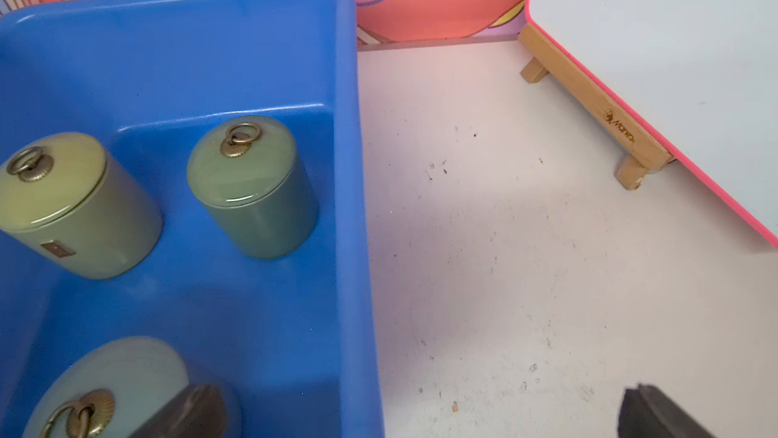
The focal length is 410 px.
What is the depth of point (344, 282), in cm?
21.5
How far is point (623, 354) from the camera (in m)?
0.312
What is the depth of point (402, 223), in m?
0.376
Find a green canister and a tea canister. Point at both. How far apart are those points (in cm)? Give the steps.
Green canister: at (245, 170), depth ≈ 30.0 cm
Tea canister: at (64, 199), depth ≈ 28.9 cm
Difference in the image plane ≈ 12.3 cm
Depth difference = 30.0 - 28.9 = 1.1 cm
Distance = √(difference in the image plane² + depth difference²) = √(12.3² + 1.1²) = 12.3 cm
